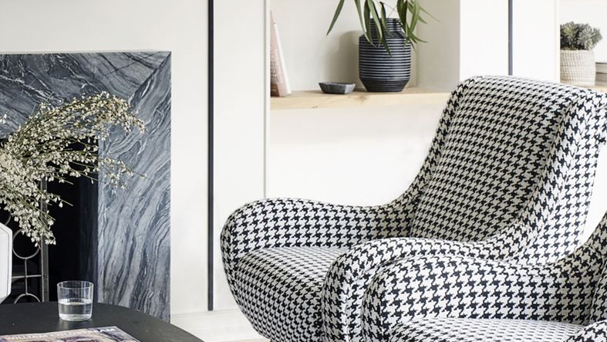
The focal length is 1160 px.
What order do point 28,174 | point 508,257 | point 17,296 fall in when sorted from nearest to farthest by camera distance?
point 28,174, point 508,257, point 17,296

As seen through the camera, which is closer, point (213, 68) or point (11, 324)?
point (11, 324)

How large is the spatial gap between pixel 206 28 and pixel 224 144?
0.39 metres

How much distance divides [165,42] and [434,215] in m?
1.13

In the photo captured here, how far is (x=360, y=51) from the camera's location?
14.0 feet

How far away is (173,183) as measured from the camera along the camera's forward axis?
384 centimetres

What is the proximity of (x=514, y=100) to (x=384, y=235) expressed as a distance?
0.56 metres

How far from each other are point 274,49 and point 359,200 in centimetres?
75

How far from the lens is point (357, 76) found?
4.44m

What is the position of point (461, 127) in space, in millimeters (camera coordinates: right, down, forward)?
(436, -119, 3219)

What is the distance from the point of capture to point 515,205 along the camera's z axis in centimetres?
296

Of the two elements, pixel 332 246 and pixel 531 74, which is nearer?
pixel 332 246

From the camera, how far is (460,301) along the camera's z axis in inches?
101

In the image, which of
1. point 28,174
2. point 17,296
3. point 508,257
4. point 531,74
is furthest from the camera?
point 531,74

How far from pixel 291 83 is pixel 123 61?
882 mm

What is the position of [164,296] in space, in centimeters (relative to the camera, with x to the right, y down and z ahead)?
(-45, 41, 377)

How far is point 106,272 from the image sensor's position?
3.67m

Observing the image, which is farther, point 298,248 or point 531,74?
point 531,74

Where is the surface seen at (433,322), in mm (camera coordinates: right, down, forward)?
(276, 320, 2473)

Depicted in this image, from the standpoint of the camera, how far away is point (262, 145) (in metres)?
3.96

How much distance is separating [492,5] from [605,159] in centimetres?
96

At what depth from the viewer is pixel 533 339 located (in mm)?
2382

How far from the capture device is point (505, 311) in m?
2.63
